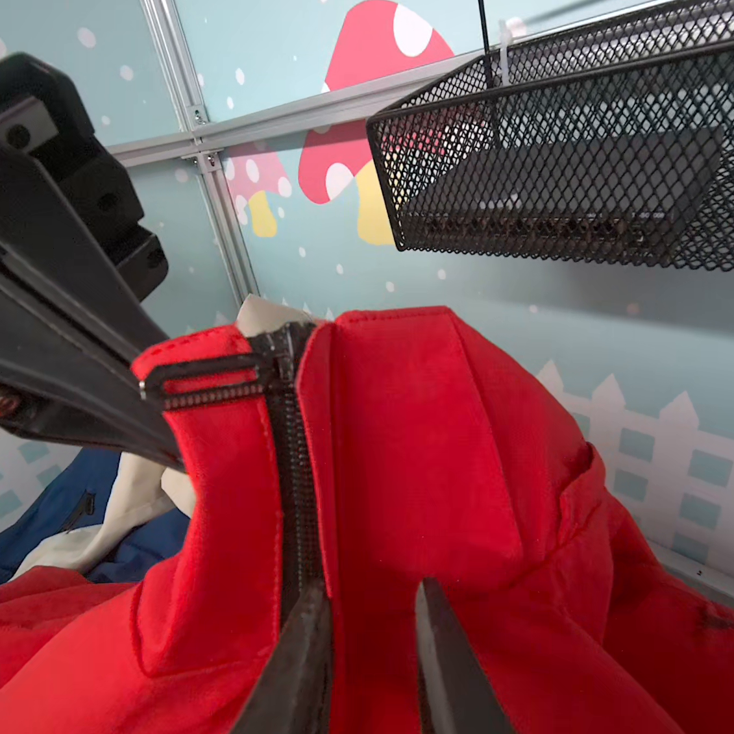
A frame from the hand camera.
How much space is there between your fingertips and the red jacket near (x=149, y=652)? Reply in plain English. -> Measured at the fingertips, my distance to the red jacket near (x=149, y=652) is 0.057 metres.
